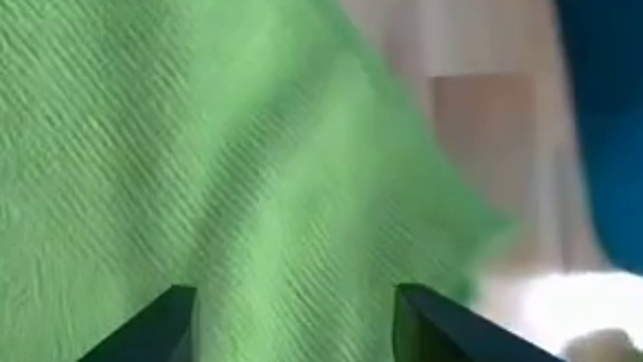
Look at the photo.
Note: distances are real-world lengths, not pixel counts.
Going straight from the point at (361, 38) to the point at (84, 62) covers three inches.
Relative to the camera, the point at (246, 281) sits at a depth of six inches.
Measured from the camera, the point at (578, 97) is eight inches away.
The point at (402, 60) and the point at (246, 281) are three inches apart.
